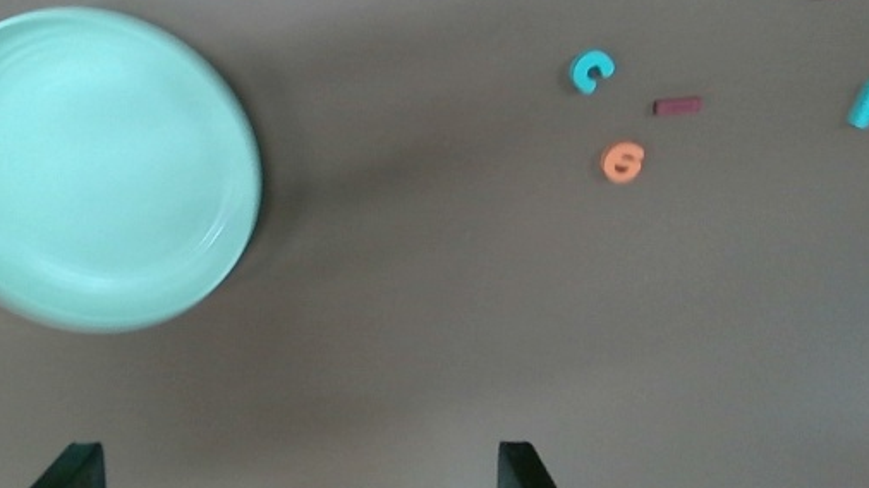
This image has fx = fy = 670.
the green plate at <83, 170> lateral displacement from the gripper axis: Left 0.150m
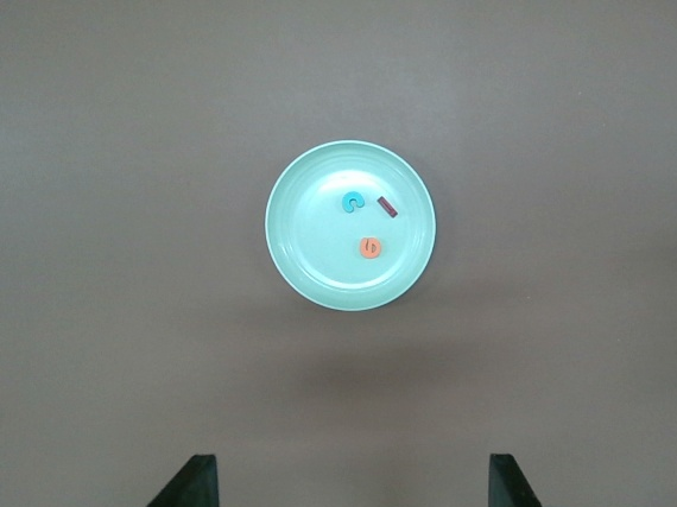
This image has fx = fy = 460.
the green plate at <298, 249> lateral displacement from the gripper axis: Left 0.092m
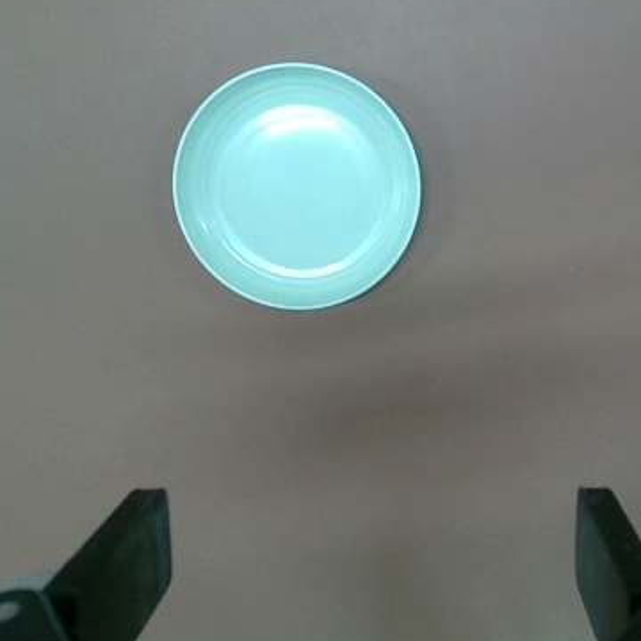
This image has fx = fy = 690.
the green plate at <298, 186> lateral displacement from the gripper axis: Left 0.089m
